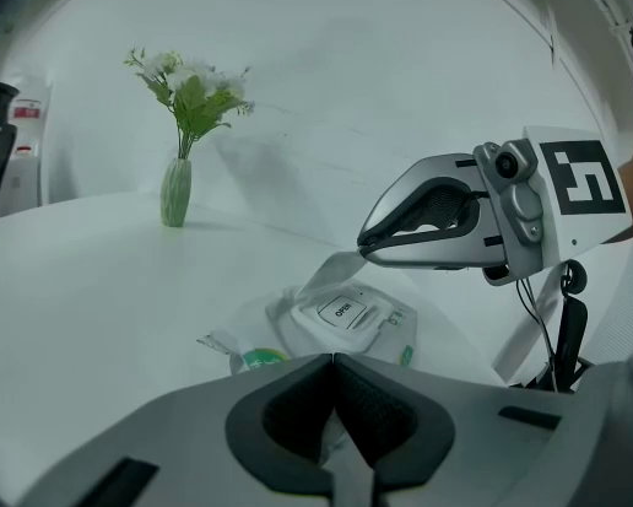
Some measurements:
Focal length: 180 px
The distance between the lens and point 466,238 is 10.7 centimeters.
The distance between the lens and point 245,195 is 50.2 centimeters.
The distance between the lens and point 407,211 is 13.4 centimeters.
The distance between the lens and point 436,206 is 14.3 centimeters.
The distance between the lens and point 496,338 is 69.0 centimeters.
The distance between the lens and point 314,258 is 38.9 centimeters.
